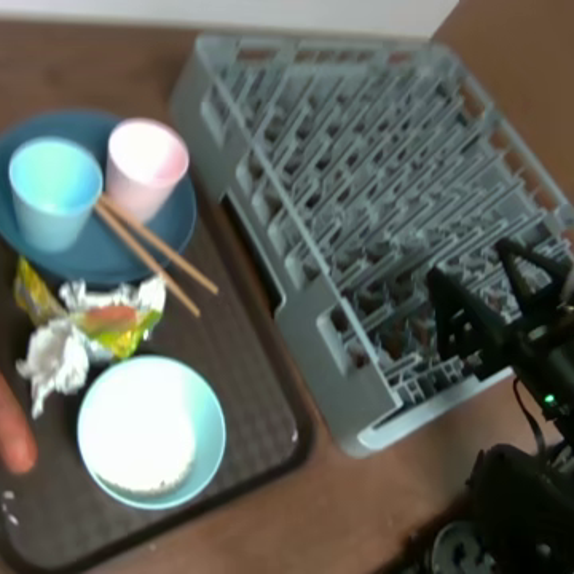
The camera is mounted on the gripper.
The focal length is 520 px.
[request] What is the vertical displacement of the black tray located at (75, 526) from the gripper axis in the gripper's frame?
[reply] 26.8 cm down
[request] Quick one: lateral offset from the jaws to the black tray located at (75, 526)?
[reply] 12.1 cm left
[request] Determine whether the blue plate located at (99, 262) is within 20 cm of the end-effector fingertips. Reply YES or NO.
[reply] NO
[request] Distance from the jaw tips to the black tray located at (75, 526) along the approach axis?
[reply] 20.5 cm
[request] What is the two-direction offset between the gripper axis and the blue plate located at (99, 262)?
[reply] 13.2 cm left, 13.0 cm down
